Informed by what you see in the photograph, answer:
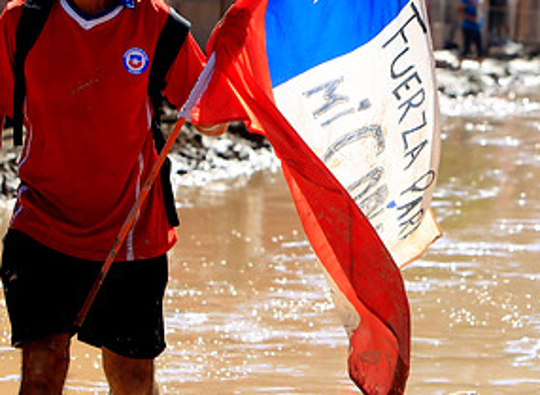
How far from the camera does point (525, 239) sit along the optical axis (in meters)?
12.1

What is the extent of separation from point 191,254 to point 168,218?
5621 mm

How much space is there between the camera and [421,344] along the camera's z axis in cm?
859

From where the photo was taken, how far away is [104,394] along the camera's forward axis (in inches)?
292

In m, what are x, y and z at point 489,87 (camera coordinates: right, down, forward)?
(3.20, -1.59, 28.47)

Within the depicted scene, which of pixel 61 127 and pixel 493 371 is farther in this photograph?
pixel 493 371

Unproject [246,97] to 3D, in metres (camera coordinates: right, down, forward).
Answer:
(-0.07, -0.28, 5.53)

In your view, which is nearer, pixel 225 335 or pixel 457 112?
pixel 225 335

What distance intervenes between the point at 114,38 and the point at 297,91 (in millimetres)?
600

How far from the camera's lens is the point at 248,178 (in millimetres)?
15126

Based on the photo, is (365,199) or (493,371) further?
(493,371)

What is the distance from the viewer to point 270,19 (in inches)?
220

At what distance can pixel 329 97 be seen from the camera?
5628 millimetres

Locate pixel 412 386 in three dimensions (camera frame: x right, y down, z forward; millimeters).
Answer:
(560, 743, 7717)

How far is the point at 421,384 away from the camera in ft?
25.4

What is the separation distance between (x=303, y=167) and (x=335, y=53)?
36 cm

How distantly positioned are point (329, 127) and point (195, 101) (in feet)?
1.42

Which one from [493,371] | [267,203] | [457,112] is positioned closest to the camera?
[493,371]

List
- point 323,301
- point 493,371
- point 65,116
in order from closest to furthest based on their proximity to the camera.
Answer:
1. point 65,116
2. point 493,371
3. point 323,301

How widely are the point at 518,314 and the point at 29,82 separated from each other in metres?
4.60

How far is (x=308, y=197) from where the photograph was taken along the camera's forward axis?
5575mm

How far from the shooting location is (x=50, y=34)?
524 cm

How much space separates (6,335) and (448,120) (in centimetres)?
1406
